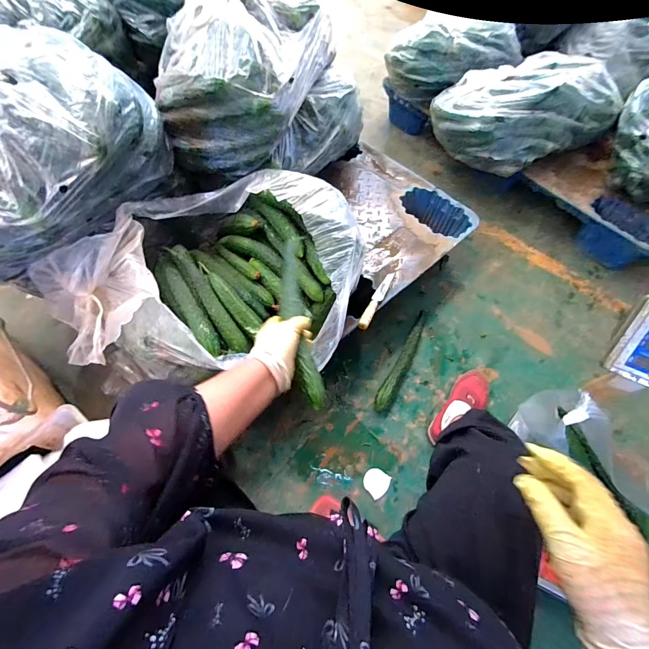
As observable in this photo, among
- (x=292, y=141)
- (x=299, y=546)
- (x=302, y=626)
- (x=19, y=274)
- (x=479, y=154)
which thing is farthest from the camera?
(x=479, y=154)

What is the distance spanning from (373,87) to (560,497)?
1.925m

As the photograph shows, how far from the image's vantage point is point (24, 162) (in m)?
0.554

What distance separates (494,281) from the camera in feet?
3.589

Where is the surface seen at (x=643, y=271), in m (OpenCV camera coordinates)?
(1.076, -0.179, 1.136)

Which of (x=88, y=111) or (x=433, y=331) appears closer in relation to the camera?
(x=88, y=111)

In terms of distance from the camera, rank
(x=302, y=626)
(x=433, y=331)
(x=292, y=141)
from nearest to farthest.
(x=302, y=626)
(x=292, y=141)
(x=433, y=331)

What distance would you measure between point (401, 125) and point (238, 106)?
1.015 m

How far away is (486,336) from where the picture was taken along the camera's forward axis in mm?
1018

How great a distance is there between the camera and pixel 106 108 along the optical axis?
582 mm

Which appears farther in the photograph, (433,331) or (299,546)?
(433,331)

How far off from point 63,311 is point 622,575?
891 millimetres

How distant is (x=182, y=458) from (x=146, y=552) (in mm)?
136

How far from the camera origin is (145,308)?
63.6 centimetres

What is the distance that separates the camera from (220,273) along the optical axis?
2.467ft

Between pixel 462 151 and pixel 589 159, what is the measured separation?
482mm

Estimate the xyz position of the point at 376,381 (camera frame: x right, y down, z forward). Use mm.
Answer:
(145, 159, 934)

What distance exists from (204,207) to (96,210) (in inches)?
8.09

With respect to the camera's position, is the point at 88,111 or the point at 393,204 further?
the point at 393,204

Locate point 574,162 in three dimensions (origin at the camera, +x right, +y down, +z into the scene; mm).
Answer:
(925, -599, 1248)

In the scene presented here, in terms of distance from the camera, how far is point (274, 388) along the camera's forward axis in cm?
43.0

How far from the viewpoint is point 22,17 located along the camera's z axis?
2.424ft

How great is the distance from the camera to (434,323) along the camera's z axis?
3.398ft
